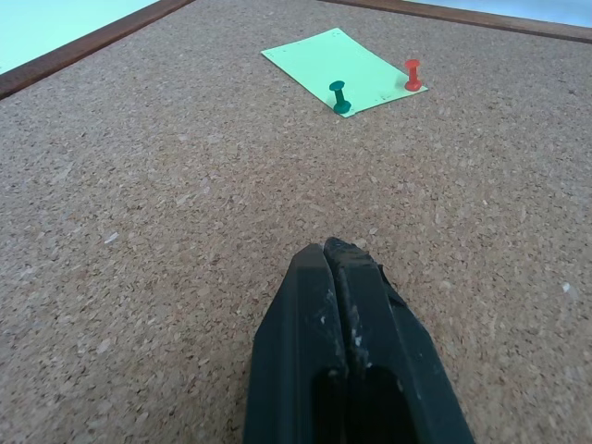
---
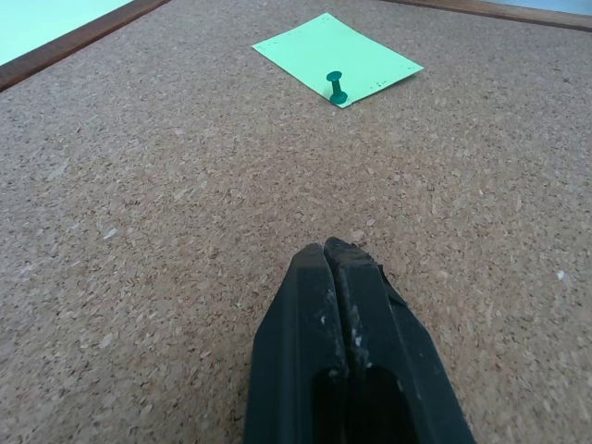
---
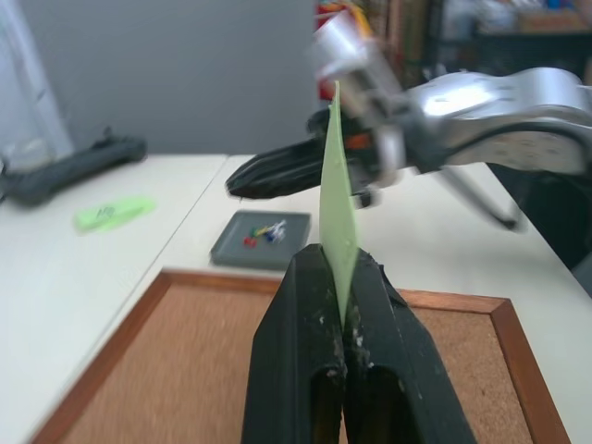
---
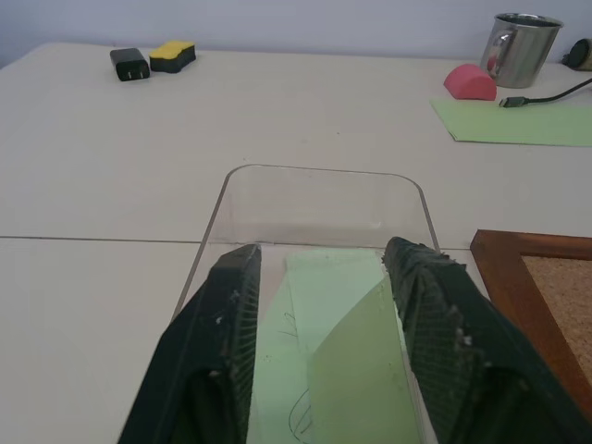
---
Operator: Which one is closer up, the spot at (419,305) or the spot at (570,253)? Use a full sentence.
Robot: The spot at (419,305) and the spot at (570,253) differ in depth, and the closer of them is the spot at (419,305).
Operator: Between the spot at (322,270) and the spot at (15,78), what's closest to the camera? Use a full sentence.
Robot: Of the spot at (322,270) and the spot at (15,78), nearest the camera position is the spot at (322,270).
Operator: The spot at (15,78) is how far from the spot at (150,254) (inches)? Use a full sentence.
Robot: The spot at (150,254) and the spot at (15,78) are 16.0 inches apart.
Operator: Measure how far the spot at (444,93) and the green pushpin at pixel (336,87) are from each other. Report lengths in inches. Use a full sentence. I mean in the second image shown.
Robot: Measured in 3D, the distance from the spot at (444,93) to the green pushpin at pixel (336,87) is 2.0 inches.
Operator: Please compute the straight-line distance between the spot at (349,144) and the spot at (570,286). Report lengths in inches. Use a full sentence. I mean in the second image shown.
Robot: The Euclidean distance from the spot at (349,144) to the spot at (570,286) measures 3.3 inches.
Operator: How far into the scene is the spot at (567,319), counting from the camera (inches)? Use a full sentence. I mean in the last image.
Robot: Measured from the camera, the spot at (567,319) is 7.5 inches away.
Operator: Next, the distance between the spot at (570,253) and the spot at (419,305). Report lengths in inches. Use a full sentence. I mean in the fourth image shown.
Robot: A straight line from the spot at (570,253) to the spot at (419,305) would be 8.3 inches long.
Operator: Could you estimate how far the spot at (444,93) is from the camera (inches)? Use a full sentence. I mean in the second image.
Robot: Relative to the camera, the spot at (444,93) sits at a depth of 6.5 inches.
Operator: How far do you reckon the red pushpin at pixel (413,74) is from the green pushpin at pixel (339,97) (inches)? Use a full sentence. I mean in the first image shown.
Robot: Between the red pushpin at pixel (413,74) and the green pushpin at pixel (339,97), the distance is 1.7 inches.
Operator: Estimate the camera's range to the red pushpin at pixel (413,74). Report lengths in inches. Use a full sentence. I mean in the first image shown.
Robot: The red pushpin at pixel (413,74) sits 6.7 inches from the camera.
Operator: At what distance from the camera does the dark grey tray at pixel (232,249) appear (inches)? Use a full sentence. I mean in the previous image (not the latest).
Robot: In camera coordinates, the dark grey tray at pixel (232,249) has a depth of 14.7 inches.
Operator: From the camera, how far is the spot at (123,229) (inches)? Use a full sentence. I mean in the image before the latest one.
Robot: Along the camera's viewing axis, the spot at (123,229) is 17.2 inches out.
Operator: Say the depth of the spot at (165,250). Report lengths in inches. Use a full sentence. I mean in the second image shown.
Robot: The spot at (165,250) sits 4.3 inches from the camera.
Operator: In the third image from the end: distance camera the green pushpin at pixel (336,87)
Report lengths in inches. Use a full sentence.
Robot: The green pushpin at pixel (336,87) is at a depth of 6.1 inches.
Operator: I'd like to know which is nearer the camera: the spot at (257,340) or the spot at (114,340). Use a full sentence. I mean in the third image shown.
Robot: Of the spot at (257,340) and the spot at (114,340), the shallower in depth is the spot at (257,340).
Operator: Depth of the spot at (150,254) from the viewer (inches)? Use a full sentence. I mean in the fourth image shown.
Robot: In camera coordinates, the spot at (150,254) has a depth of 9.0 inches.
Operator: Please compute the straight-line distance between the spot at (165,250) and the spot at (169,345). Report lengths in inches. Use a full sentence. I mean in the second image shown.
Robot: The spot at (165,250) and the spot at (169,345) sit about 1.2 inches from each other.
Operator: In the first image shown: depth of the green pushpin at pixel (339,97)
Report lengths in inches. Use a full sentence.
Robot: Along the camera's viewing axis, the green pushpin at pixel (339,97) is 6.2 inches out.
